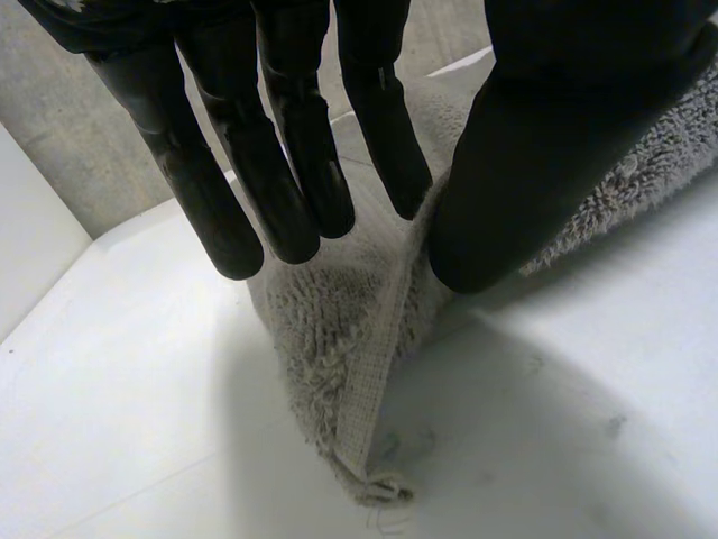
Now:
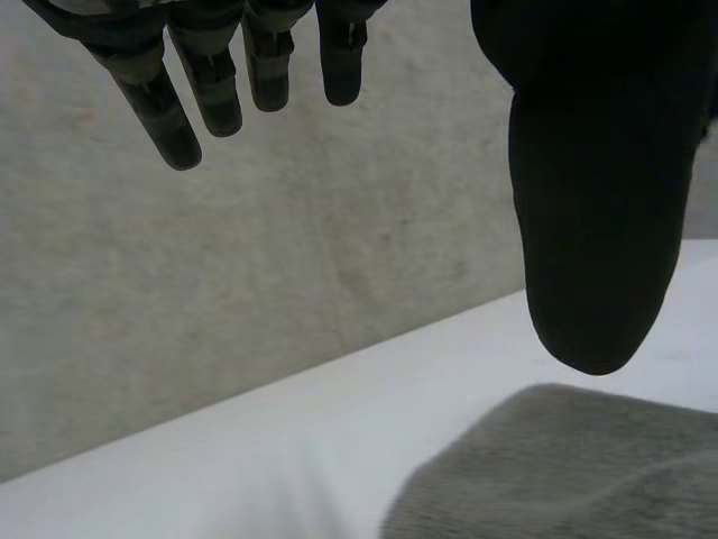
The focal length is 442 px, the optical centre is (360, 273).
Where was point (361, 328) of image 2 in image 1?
[459, 35]
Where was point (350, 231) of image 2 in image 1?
out of view
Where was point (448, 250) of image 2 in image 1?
out of view
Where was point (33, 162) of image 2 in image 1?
out of view
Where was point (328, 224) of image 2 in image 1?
out of view
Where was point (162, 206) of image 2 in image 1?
out of view
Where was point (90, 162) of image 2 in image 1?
out of view
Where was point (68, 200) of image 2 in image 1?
out of view
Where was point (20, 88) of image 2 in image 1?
out of view
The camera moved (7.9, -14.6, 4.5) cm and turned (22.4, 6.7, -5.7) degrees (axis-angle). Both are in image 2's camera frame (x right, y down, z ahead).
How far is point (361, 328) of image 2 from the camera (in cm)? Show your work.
In image 1: (459, 35)
Lens distortion: small
With the camera's turn undone = (459, 35) rotated by (-22.4, -6.7, 5.7) degrees = (410, 236)
Parallax in y = 236 - 328 = -92 px
Pixels from centre = 236 - 273 = -37 px
Depth = (focal length · move down - pixels from centre · move ahead) / parallax = (442 · (-14.6) - (-37) · 4.5) / (-92) = (-6453.2 - (-166.5)) / (-92) = -6286.7 / (-92) = 68.3 cm
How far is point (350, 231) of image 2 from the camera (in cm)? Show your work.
In image 1: out of view, so can't triangulate
Depth by eye ≈ 65.6 cm
